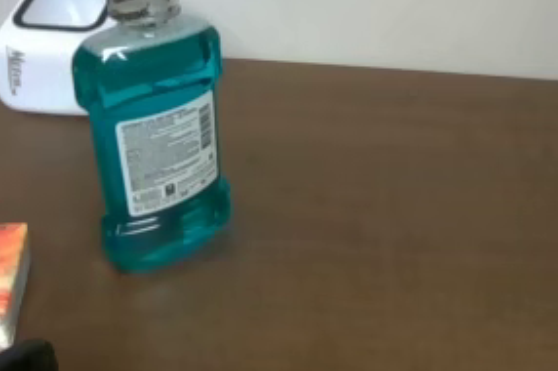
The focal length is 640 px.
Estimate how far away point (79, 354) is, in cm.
30.3
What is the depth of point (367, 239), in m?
0.40
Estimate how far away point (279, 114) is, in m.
0.54
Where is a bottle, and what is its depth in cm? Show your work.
Position in the image: (147, 65)
Endpoints: (83, 107), (215, 99)
Size in pixels = sqrt((215 - 83)^2 + (107 - 99)^2) = 132 px
Real size: about 6.6 cm
Depth = focal length * real size / size in pixels = 640 * 6.6 / 132 = 32.0 cm
